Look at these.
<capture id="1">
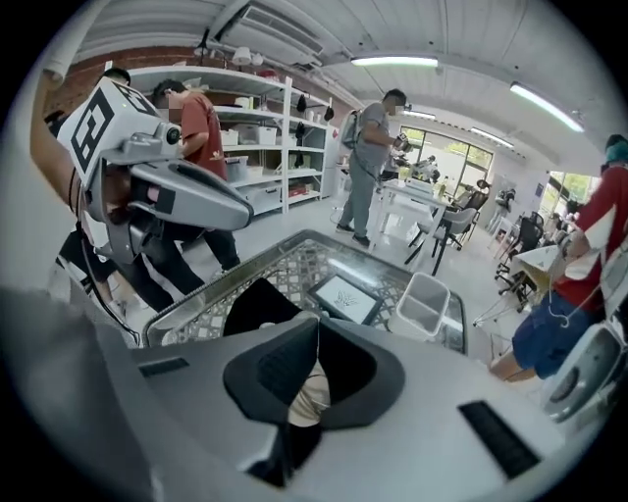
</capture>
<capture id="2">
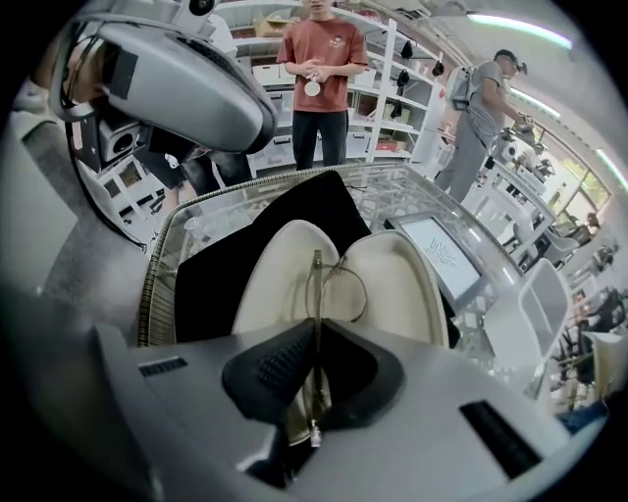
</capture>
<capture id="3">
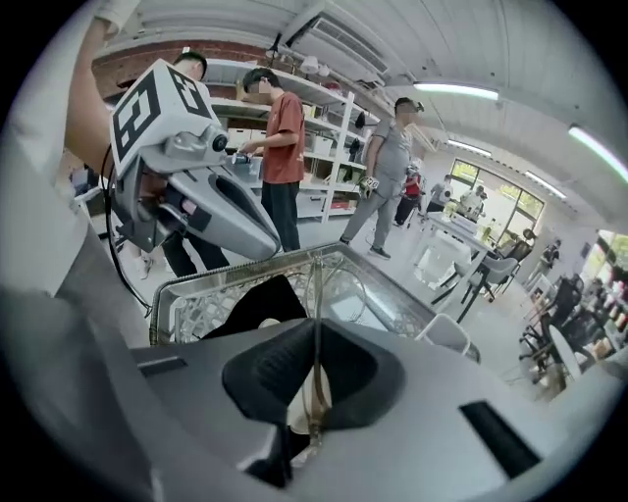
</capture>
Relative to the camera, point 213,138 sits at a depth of 0.10 m.
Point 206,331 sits 0.22 m from the camera.
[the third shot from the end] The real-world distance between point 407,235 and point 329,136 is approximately 2.26 m.
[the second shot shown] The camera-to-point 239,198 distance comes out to 0.26 m.
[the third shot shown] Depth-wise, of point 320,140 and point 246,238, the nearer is point 246,238.
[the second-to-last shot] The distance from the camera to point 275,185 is 0.28 m.
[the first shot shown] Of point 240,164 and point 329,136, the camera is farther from point 329,136.
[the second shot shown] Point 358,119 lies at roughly 1.47 m from the camera.
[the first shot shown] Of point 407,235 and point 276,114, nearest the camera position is point 276,114.
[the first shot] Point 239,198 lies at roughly 0.12 m from the camera.
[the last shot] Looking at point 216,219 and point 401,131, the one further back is point 401,131.
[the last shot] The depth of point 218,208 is 0.09 m.
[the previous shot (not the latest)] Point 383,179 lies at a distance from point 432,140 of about 3.10 m.
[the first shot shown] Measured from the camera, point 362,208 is 1.46 m away.
